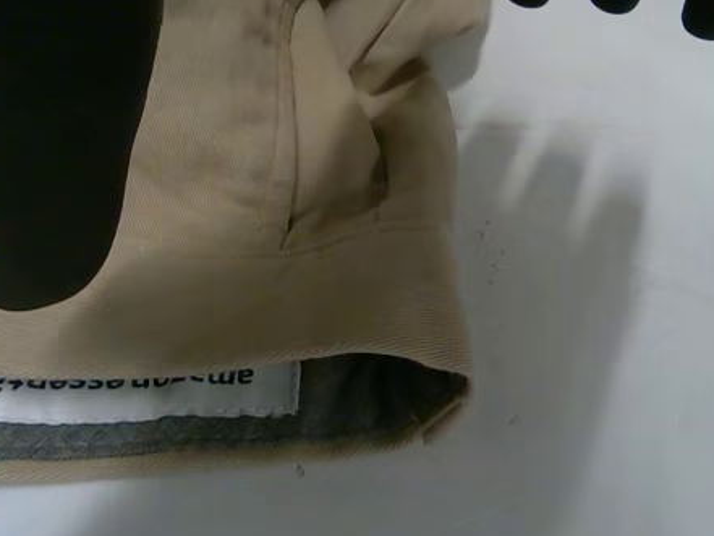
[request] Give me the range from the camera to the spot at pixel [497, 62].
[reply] ~25.5 centimetres.
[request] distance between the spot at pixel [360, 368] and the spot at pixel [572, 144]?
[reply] ~12.6 centimetres.
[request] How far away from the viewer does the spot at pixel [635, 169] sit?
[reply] ~22.2 centimetres.
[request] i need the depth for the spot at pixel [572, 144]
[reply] ~22.5 centimetres.
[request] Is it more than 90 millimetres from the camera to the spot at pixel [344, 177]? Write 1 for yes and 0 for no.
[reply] 1
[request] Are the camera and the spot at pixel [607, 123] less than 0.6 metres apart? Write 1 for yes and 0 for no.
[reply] 1
